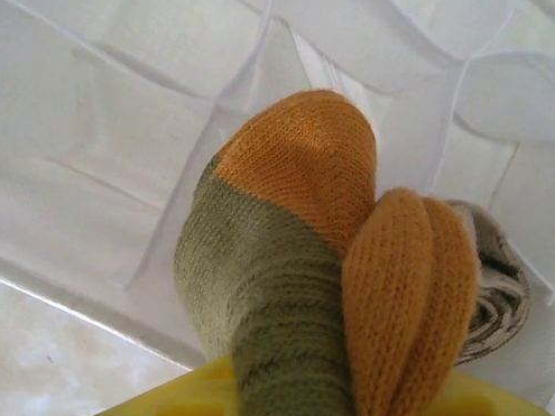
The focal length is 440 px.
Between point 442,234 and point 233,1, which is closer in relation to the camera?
point 442,234

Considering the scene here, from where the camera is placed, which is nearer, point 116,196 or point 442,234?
point 442,234

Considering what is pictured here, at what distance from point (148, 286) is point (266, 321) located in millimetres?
189

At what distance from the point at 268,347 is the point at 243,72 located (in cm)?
19.3

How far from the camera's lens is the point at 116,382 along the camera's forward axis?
0.824 feet

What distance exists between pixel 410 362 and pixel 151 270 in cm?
20.2

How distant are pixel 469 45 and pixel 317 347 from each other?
0.229 metres

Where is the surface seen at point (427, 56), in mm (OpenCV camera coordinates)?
(83, -84, 239)

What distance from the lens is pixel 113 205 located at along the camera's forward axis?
240 mm

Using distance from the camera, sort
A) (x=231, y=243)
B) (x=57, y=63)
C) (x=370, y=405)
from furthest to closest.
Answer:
(x=57, y=63) → (x=231, y=243) → (x=370, y=405)

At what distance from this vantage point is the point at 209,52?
0.767ft

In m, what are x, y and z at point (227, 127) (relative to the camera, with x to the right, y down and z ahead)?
(-0.027, -0.043, 0.238)

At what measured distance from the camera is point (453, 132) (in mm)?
245

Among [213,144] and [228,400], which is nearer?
[228,400]

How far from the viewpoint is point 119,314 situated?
24.7 cm

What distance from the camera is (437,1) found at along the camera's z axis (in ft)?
0.776

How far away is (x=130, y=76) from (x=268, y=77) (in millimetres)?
72

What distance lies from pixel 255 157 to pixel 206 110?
0.489 feet

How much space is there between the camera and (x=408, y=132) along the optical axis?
0.799 ft

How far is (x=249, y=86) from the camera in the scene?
0.237 meters

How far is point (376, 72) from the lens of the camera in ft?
0.784

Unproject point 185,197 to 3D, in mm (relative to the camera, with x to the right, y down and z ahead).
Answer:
(-50, -5, 242)

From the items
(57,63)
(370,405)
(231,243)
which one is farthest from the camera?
(57,63)
